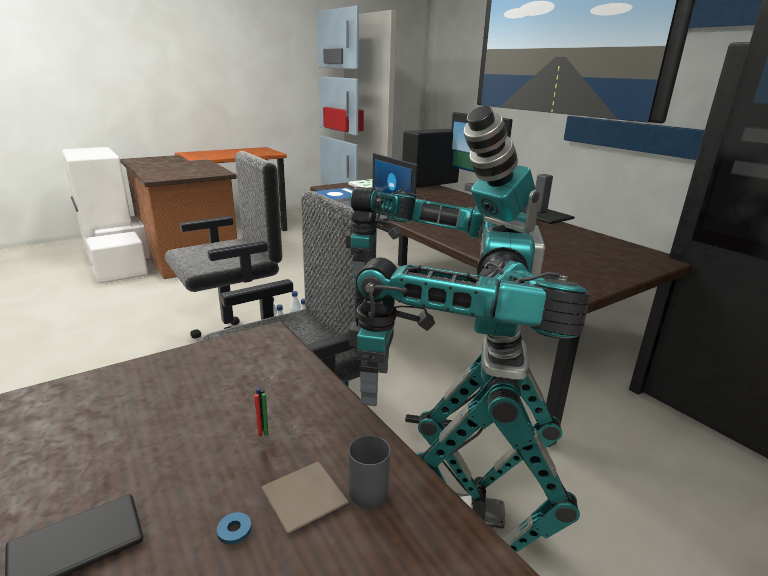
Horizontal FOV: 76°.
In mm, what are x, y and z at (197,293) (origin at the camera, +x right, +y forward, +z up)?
(-1347, 3536, -40)

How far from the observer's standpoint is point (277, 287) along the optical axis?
204.7 cm

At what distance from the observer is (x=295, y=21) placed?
4.984m

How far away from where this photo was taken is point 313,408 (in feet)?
3.995

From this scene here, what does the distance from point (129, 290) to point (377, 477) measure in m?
3.227

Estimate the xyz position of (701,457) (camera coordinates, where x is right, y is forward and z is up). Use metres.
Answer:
(1.391, 2.146, -0.743)

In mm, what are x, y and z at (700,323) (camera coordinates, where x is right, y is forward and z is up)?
(1458, 2255, -163)

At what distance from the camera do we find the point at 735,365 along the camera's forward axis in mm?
2169

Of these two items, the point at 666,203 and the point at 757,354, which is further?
the point at 666,203

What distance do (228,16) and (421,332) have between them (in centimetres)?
365.2

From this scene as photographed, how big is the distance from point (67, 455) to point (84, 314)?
2504 millimetres

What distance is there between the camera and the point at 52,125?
416.3 cm

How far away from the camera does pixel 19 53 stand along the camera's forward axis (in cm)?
388.4

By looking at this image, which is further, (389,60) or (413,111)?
(413,111)

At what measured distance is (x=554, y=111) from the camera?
268.3 cm

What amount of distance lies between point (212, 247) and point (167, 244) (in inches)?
41.36

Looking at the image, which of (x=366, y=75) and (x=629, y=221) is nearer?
(x=629, y=221)

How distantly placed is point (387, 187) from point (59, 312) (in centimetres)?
229.6

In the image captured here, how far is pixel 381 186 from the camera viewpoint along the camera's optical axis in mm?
3054

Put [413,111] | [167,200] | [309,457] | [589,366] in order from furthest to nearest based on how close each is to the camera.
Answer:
[413,111], [167,200], [589,366], [309,457]

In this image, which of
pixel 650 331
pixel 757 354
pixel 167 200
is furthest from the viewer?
pixel 167 200

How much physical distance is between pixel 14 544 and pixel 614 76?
9.020 feet

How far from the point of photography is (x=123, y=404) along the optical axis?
1.212m
